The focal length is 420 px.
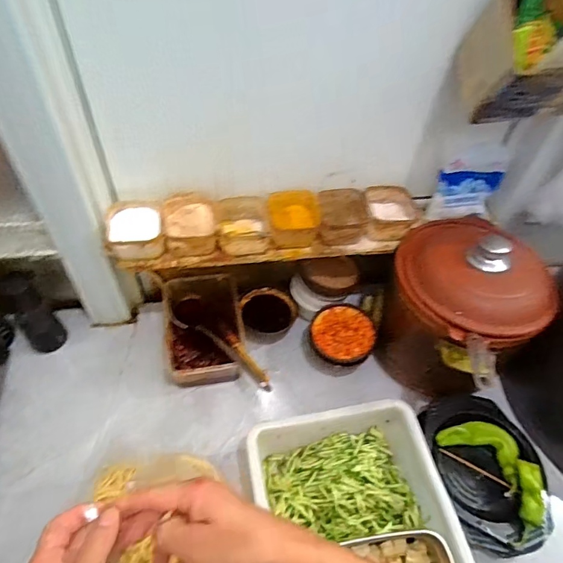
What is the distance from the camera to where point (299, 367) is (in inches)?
31.51

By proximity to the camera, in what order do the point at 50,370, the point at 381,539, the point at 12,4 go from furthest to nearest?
1. the point at 50,370
2. the point at 381,539
3. the point at 12,4

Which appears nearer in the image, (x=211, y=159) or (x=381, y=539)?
(x=381, y=539)

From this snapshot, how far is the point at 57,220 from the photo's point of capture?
1.968 ft

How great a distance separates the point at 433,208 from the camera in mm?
745

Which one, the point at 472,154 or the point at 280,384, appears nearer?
the point at 472,154

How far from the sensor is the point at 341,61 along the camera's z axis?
65.9cm

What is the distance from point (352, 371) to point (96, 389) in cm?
45.0

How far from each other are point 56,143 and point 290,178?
350 millimetres

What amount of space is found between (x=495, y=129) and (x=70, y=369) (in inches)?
31.94

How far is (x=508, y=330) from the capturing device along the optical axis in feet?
1.909

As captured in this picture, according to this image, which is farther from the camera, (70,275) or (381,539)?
(70,275)

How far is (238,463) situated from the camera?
2.192ft

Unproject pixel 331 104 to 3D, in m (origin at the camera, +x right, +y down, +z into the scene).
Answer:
(0.081, -0.285, 0.685)

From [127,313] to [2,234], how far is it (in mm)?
238

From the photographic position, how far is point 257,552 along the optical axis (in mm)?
339

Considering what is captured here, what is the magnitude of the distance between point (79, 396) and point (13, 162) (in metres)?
0.388

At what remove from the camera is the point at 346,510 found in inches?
23.78

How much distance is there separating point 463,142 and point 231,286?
18.38 inches

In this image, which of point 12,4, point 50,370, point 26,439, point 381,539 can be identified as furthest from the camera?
point 50,370

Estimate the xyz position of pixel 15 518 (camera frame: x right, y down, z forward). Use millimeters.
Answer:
(-375, 333, 599)

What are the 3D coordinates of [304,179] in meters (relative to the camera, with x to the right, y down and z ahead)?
(0.039, -0.174, 0.722)

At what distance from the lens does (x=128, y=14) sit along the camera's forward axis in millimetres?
533
